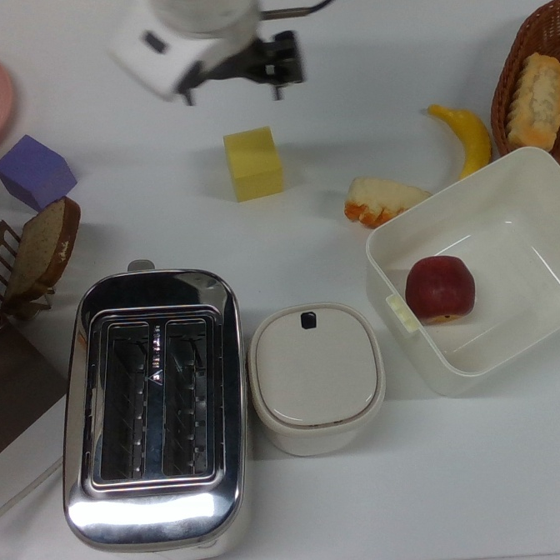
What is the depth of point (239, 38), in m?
0.60
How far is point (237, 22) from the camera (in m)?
0.57
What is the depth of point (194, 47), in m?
0.57
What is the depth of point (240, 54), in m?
0.64
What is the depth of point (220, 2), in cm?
54.3
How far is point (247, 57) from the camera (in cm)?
65.6
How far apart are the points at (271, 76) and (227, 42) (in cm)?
13.9
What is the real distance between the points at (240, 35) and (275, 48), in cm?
9.4
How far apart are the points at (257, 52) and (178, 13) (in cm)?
14.2
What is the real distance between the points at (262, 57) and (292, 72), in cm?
3.8
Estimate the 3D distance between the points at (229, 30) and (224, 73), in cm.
8.2
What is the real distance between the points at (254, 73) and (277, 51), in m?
0.03
